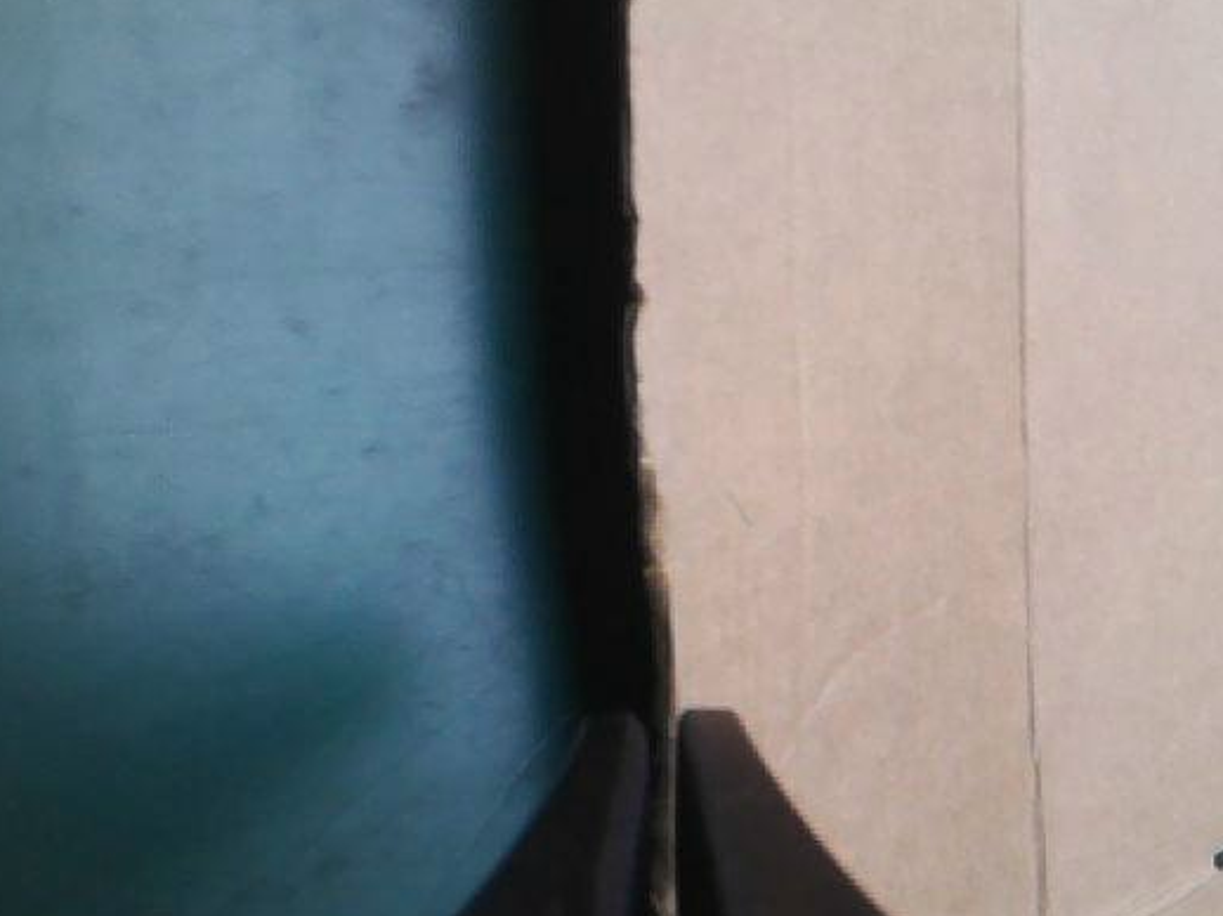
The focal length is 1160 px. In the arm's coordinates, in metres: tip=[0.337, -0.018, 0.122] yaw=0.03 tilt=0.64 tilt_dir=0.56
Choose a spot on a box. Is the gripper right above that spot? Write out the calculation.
Box: pixel (973, 459)
Going straight down, the gripper lands at: (458, 699)
Gap right in the picture ≈ 0.106 m
Gap up in the picture ≈ 0.030 m
Picture right, in the arm's axes = (cos(yaw), sin(yaw)) = (cos(0.03), sin(0.03)) = (1.000, 0.030)
Picture up, in the arm's axes = (-sin(yaw), cos(yaw)) = (-0.030, 1.000)
Move = gap right * picture right + gap up * picture up = 0.106 * (1.000, 0.030) + 0.030 * (-0.030, 1.000) = (0.105, 0.033) m
Target = tip + move = (0.337, -0.018) + (0.105, 0.033) = (0.442, 0.015) m
Length of the move = sqrt(0.105^2 + 0.033^2) = 0.110 m
Lined up (within 0.02 m)? 0.110 >= 0.02, so no
